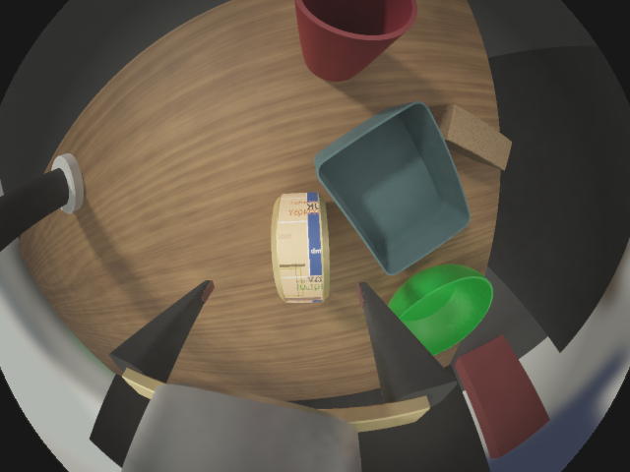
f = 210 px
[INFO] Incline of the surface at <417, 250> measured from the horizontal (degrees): 90
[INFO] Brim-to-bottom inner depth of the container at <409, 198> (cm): 5.3
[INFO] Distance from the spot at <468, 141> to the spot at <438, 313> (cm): 24.5
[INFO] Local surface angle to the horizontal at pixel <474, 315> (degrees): 81
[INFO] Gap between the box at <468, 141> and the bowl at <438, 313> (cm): 10.5
